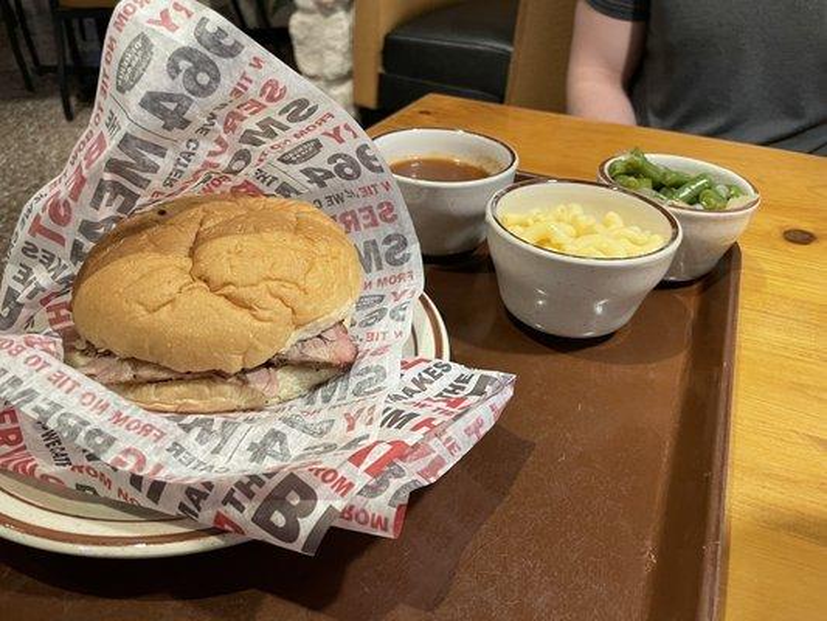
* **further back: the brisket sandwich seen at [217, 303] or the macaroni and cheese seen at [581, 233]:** macaroni and cheese
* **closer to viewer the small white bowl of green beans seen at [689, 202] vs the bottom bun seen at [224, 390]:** bottom bun
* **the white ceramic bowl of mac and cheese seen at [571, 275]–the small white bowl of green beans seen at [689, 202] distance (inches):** 4.8
